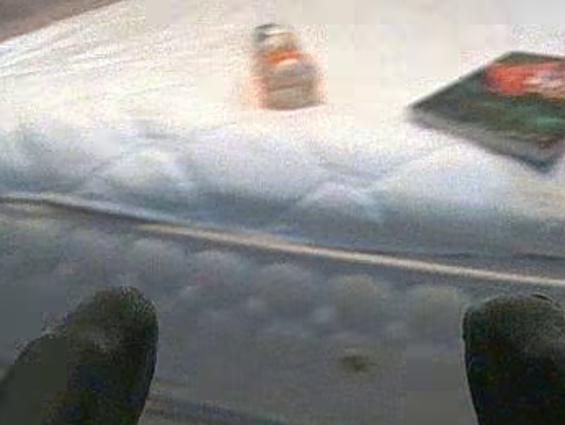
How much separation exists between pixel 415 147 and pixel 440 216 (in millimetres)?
74

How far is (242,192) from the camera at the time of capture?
0.620 meters

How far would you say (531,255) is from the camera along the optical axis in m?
0.561

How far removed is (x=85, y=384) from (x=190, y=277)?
0.587m

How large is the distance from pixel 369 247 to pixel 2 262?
0.400 metres

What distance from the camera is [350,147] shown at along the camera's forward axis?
0.623 metres

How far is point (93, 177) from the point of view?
65.9 centimetres

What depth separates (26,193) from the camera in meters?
0.678

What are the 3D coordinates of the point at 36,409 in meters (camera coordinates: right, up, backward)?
(-0.024, -0.020, -0.064)

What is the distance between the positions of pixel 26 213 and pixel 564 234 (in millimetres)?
513

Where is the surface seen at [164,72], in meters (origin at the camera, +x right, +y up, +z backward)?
(-0.140, 0.163, -0.789)

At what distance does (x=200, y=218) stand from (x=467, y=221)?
24.5cm

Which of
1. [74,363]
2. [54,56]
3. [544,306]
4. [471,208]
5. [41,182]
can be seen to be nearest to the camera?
[74,363]

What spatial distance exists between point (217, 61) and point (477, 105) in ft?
1.063

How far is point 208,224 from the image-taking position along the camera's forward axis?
634mm

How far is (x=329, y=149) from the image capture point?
62.5cm

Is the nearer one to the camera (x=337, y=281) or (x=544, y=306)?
(x=544, y=306)

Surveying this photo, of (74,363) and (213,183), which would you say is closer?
(74,363)

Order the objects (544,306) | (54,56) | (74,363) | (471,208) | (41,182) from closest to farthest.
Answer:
(74,363) → (544,306) → (471,208) → (41,182) → (54,56)

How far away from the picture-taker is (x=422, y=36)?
0.861 meters

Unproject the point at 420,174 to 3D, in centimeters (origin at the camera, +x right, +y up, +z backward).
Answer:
(12.1, 3.3, -58.9)

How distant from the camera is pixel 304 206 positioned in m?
0.606
